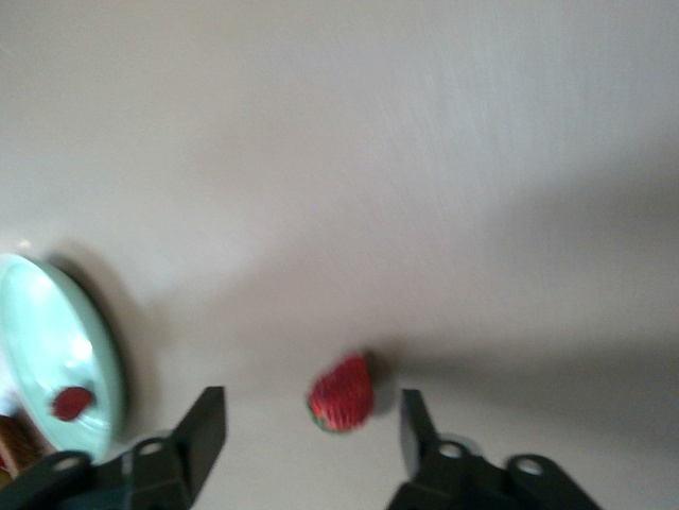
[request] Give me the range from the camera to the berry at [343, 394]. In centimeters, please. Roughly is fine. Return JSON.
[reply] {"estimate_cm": 18}
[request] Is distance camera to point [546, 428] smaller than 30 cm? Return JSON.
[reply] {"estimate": true}
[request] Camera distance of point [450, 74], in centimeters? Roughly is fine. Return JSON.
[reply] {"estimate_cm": 15}
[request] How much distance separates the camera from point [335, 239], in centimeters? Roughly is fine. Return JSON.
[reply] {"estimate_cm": 20}
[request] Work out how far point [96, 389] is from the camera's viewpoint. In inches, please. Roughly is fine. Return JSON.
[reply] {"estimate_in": 15}
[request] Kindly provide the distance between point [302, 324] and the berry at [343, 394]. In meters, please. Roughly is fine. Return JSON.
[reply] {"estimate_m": 0.06}
